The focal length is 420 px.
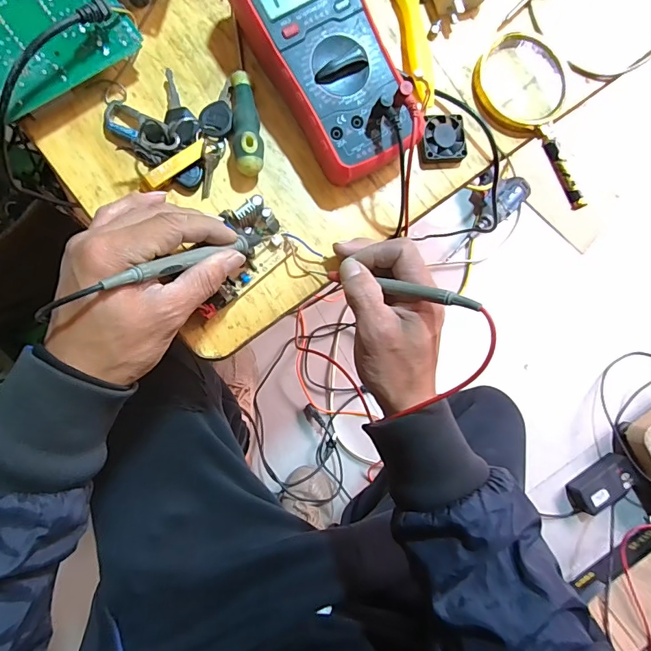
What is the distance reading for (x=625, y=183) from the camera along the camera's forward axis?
1.035 m

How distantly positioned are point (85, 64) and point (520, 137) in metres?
0.372

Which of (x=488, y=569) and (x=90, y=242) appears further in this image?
(x=488, y=569)

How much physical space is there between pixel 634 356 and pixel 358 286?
100.4 centimetres

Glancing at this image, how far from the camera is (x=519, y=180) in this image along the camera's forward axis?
36.91 inches

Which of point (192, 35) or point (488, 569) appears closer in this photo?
point (488, 569)

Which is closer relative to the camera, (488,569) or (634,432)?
(488,569)

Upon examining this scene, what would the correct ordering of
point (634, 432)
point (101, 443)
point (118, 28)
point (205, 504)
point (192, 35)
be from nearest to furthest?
point (101, 443) → point (118, 28) → point (192, 35) → point (205, 504) → point (634, 432)

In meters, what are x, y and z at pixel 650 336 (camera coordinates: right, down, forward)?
(0.782, 0.027, 1.021)

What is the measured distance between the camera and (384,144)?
33.9 cm

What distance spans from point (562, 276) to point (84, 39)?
3.405 ft

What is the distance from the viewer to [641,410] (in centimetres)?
98.0

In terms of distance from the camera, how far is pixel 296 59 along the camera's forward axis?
32.2 centimetres

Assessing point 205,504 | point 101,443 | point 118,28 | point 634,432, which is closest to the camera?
point 101,443

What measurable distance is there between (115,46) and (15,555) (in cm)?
34.8

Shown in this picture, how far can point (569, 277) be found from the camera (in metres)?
1.030

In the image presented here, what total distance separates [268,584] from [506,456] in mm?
365

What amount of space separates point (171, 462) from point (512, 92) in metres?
0.465

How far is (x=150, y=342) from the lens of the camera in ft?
0.853

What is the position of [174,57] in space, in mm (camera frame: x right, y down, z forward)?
(-126, -224, 354)

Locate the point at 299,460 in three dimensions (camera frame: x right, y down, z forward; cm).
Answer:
(-5.3, 28.0, 88.3)

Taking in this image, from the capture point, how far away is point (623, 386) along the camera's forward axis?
1.002 m

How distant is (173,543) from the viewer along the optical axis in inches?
14.93
